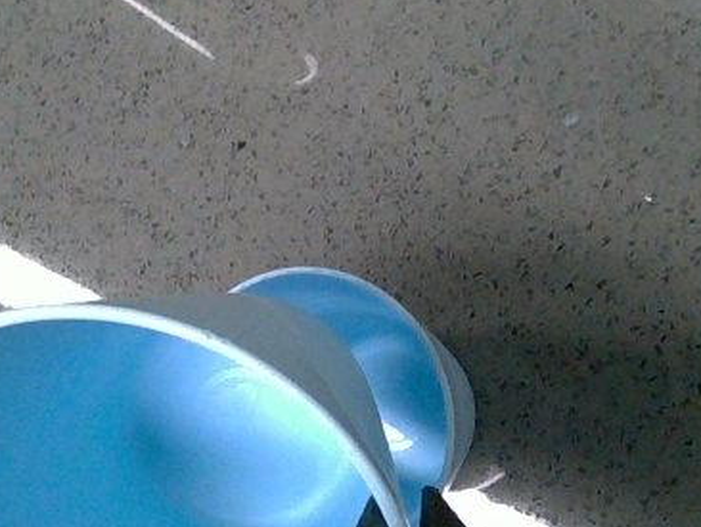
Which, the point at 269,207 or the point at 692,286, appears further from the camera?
the point at 269,207

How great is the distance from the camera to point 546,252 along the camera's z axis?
248 millimetres

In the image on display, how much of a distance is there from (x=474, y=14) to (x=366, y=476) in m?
0.222

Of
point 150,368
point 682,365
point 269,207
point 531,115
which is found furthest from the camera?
point 269,207

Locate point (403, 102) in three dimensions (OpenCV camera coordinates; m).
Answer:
(0.018, -0.056, 0.274)

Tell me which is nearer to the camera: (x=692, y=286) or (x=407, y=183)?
(x=692, y=286)

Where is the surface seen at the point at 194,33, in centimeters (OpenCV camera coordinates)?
(-6.2, -9.0, 30.8)

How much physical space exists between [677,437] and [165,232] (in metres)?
0.195

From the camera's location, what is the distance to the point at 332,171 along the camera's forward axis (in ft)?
0.915

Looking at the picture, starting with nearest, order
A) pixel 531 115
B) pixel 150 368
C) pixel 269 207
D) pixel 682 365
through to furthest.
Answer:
pixel 150 368
pixel 682 365
pixel 531 115
pixel 269 207

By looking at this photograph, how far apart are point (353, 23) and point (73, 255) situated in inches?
5.68

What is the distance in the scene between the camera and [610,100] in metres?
0.250

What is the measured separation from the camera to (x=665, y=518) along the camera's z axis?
8.85 inches

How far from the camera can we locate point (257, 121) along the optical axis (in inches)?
11.52

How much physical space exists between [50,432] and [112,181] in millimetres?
193

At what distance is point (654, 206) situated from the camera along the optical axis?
24.0cm

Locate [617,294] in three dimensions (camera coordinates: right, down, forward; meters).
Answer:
(0.083, 0.010, 0.239)

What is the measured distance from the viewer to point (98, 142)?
1.035 ft

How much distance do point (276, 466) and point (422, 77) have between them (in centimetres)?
15.7

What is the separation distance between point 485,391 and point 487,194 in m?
0.065

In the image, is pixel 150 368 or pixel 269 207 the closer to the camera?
pixel 150 368

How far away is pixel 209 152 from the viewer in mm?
298

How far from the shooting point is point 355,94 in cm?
28.1
